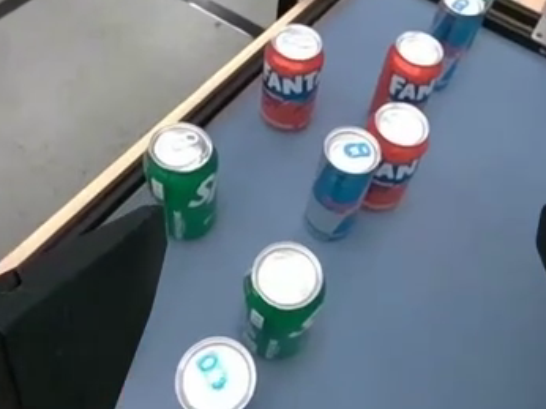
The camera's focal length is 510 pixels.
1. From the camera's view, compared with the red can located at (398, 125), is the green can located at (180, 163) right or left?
left
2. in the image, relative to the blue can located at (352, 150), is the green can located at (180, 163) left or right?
left
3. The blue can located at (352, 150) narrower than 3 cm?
no
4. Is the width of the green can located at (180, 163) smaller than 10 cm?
yes
